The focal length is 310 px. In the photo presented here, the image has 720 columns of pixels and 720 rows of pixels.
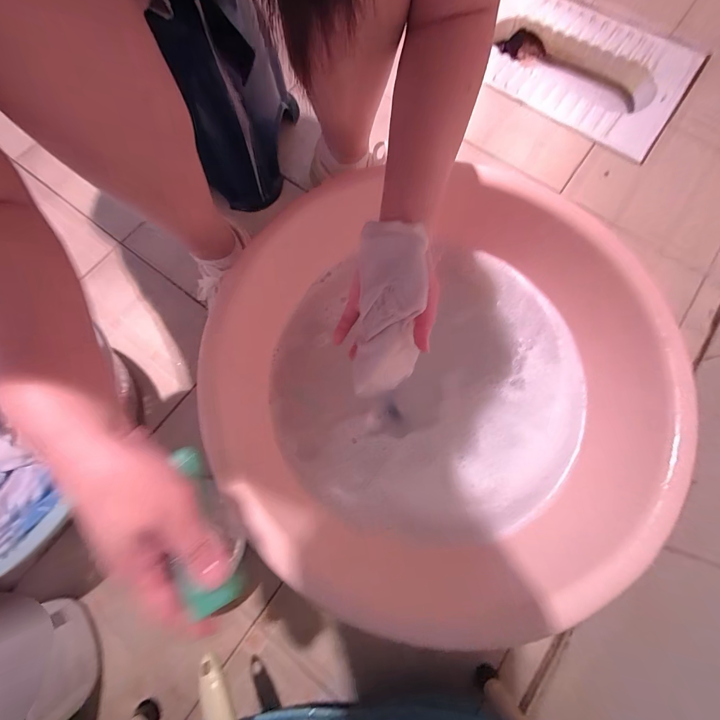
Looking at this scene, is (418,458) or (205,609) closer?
(205,609)

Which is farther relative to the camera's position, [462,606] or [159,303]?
[159,303]

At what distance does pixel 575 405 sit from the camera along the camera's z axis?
42.8cm

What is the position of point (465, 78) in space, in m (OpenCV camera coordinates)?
(0.094, -0.250, 0.275)

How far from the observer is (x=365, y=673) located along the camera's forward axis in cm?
41.3

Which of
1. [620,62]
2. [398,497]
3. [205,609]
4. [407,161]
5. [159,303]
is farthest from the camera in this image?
[620,62]

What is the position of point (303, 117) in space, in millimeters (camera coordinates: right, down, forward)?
(-121, -516, 660)

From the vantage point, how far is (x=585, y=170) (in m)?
0.630

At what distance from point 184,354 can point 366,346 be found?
0.371 metres

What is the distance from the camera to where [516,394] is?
0.442m

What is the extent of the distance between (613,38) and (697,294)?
64.8 cm

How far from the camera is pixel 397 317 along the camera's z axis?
29.7cm

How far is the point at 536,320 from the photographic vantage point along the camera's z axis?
0.467 meters

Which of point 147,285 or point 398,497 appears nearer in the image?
point 398,497

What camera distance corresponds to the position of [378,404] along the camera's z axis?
443 mm

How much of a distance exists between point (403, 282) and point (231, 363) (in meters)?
0.226

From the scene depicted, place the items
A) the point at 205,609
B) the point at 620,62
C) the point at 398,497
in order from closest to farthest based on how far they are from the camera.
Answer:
the point at 205,609, the point at 398,497, the point at 620,62

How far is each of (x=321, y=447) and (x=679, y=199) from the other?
832mm

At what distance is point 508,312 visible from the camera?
480 millimetres

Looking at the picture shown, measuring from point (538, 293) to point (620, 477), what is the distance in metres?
0.271

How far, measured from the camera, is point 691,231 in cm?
59.7

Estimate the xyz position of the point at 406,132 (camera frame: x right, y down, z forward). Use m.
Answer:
(0.046, -0.222, 0.301)

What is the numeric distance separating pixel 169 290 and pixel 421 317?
1.602ft
